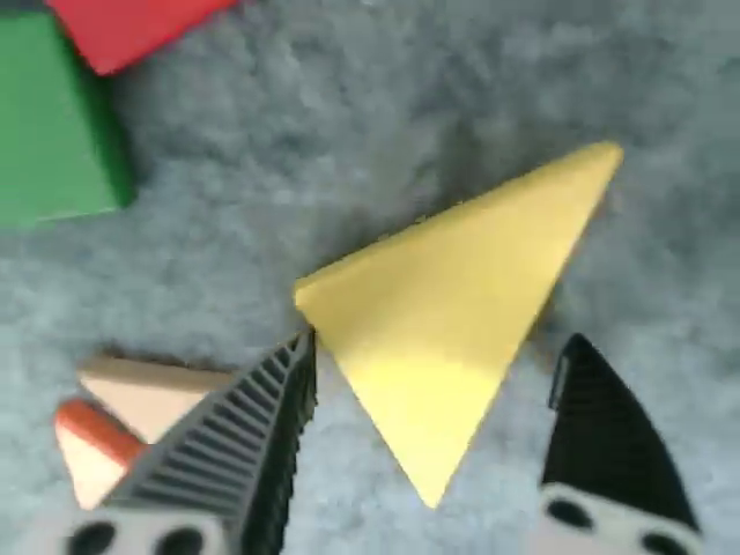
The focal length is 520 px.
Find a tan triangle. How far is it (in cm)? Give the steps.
Location: (147, 396)
Edge pixels: (144, 441), (155, 364)
Size in pixels = √((155 - 144)² + (441 - 364)²) = 78 px
Real size ≈ 2.0 cm
Depth = focal length × real size / size in pixels = 520 × 2.0 / 78 = 13.3 cm
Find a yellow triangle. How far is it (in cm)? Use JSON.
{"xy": [424, 315], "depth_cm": 11.1}
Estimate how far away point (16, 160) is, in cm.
9.9
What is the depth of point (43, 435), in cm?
14.3
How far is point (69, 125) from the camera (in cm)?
9.6
